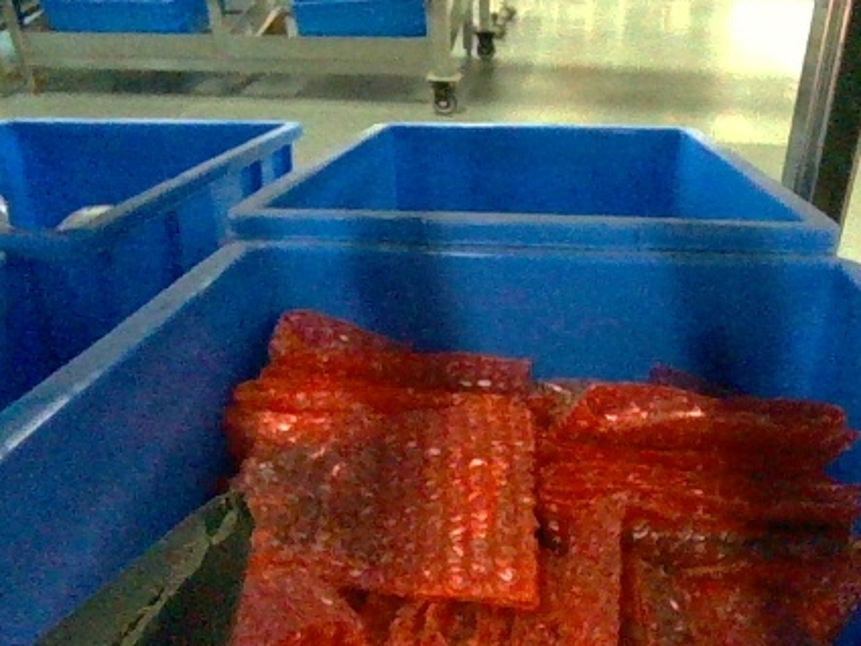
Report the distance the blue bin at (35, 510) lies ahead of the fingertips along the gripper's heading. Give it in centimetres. 11.6
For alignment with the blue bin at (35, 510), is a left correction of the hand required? Yep
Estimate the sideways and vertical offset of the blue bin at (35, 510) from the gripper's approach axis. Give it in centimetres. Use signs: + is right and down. (-15.8, 10.7)
